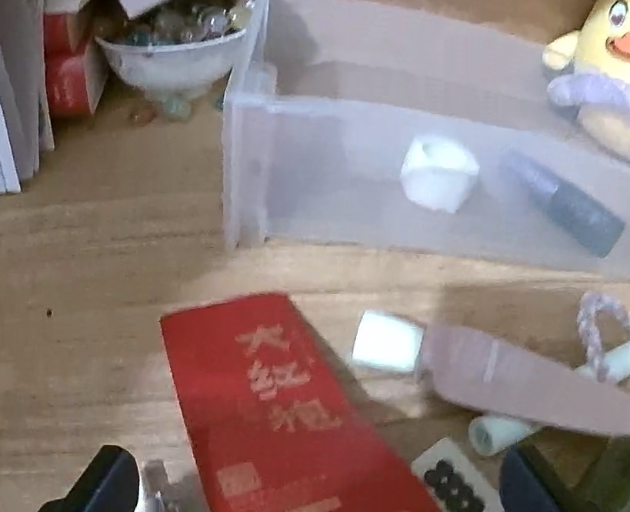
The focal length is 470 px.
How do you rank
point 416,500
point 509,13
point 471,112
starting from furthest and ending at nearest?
point 509,13, point 471,112, point 416,500

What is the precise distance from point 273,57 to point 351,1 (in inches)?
2.58

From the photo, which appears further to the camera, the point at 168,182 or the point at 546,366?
the point at 168,182

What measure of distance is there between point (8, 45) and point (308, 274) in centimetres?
19.3

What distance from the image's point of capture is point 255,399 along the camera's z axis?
15.0cm

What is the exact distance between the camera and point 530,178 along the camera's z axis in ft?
0.623

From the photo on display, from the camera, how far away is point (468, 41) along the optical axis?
0.292m

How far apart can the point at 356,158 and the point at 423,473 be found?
11.9cm

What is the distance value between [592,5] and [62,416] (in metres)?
0.524

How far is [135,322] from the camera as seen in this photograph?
0.181 m

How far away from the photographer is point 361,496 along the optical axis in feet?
0.358

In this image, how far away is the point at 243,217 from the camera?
0.671 ft

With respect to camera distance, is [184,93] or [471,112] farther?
[471,112]

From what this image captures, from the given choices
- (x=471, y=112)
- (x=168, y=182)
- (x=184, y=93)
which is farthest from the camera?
(x=471, y=112)

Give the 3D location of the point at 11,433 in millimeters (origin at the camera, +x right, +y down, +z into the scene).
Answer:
(-113, 61, 140)

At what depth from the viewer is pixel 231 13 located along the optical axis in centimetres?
27.6

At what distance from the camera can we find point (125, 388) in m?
0.161

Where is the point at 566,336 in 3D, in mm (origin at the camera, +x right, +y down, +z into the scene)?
(123, 36, 206)

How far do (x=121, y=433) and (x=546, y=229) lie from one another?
8.27 inches

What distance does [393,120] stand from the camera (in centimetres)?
16.9

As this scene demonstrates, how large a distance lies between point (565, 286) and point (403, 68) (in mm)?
183

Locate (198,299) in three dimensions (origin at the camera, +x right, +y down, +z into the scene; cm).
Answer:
(-4.9, 1.8, 19.3)

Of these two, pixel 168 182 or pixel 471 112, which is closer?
pixel 168 182
